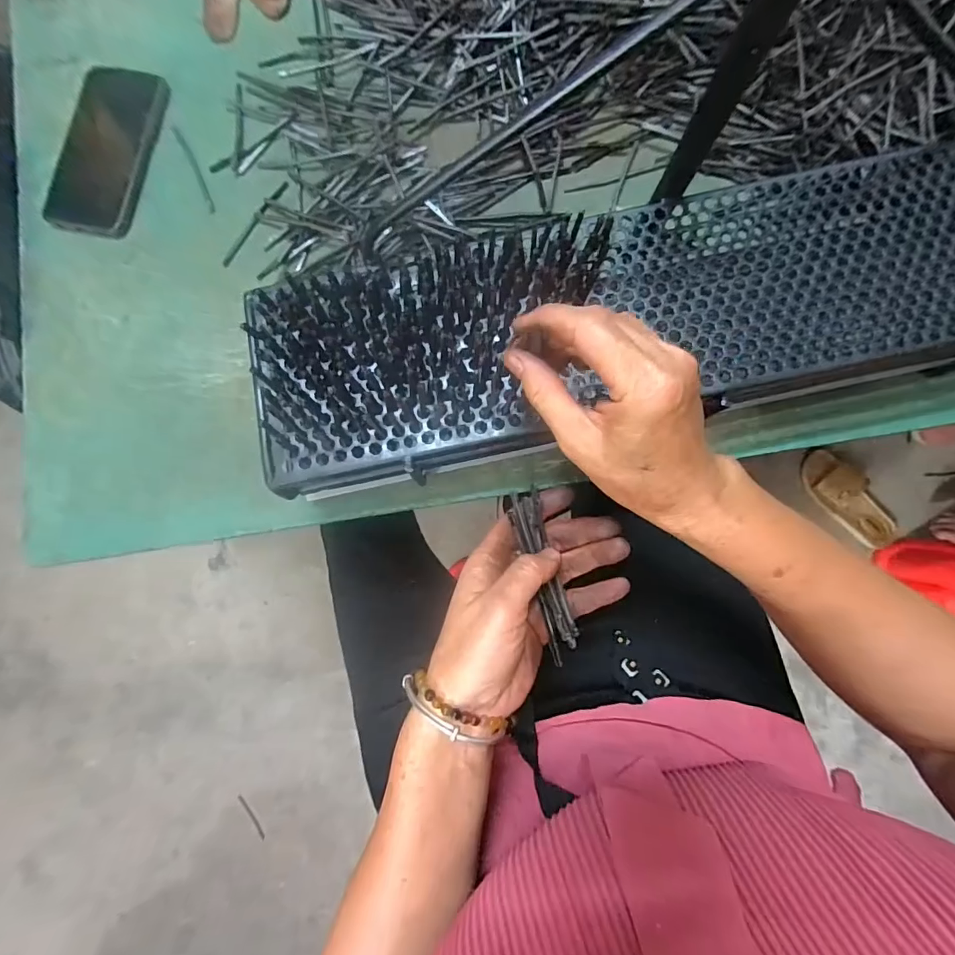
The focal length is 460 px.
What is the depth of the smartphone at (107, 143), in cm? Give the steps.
Opposite edges: (133, 70), (82, 233)
Real size parallel to the image plane ≈ 16.1 cm
Size in the image = sqrt((133 - 82)^2 + (233 - 70)^2) = 171 px
Depth = focal length * real size / size in the image = 460 * 16.1 / 171 = 43.3 cm
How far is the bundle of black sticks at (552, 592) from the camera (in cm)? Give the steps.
Opposite edges: (512, 494), (561, 666)
Real size parallel to the image plane ≈ 11.2 cm
Size in the image = sqrt((561 - 512)^2 + (666 - 494)^2) = 179 px
Depth = focal length * real size / size in the image = 460 * 11.2 / 179 = 28.8 cm
